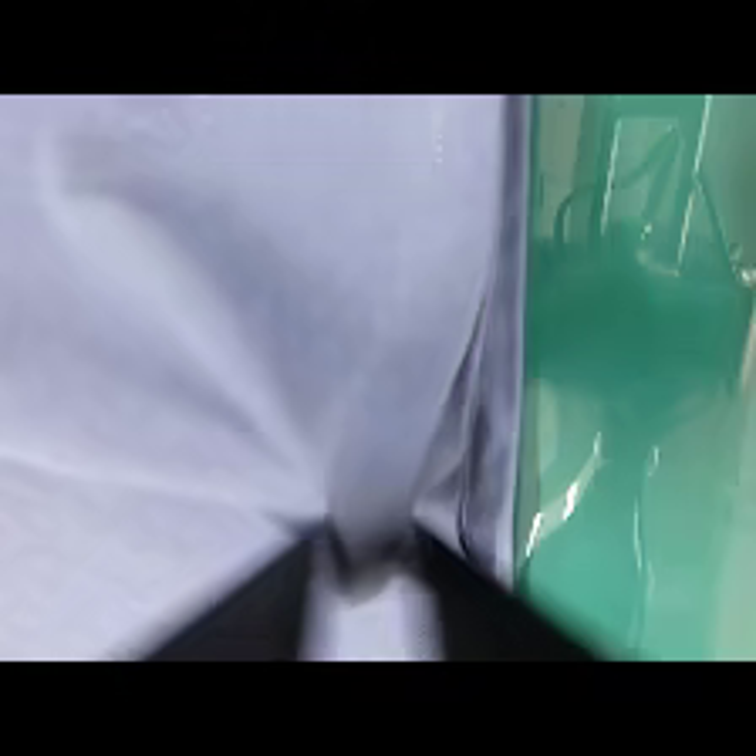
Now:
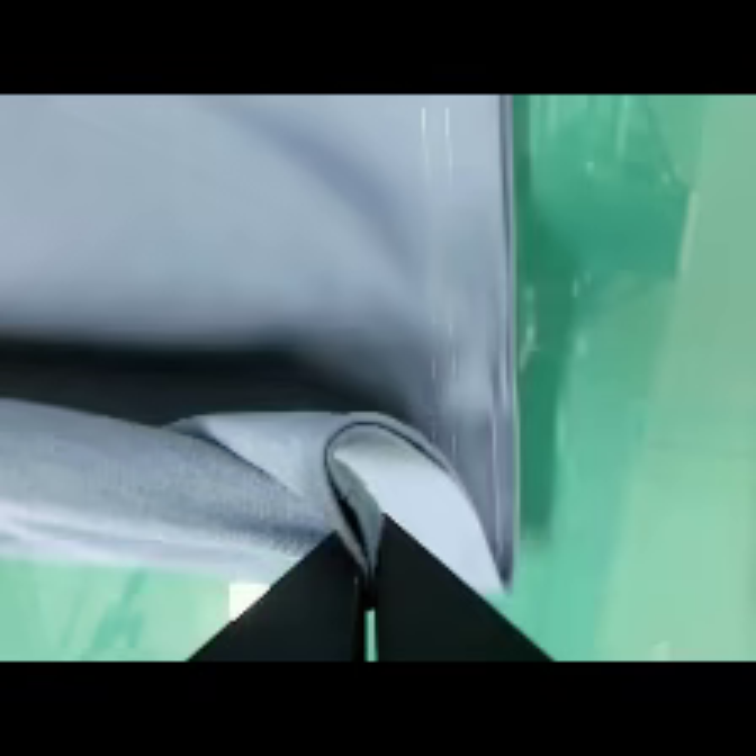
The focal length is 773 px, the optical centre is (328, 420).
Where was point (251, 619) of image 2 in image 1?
on the gripper
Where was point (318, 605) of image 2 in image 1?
on the gripper
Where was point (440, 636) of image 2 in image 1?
on the gripper
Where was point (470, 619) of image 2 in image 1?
on the gripper
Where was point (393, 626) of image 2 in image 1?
on the gripper
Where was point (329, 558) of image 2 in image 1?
on the gripper
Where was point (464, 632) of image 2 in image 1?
on the gripper
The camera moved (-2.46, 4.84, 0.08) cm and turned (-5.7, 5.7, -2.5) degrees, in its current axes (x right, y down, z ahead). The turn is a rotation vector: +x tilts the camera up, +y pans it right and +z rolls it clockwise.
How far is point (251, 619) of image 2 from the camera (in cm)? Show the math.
In image 1: it moves with the camera, so can't triangulate
Depth ≈ 11.5 cm
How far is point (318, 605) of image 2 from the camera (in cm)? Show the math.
In image 1: it moves with the camera, so can't triangulate
Depth ≈ 12.0 cm
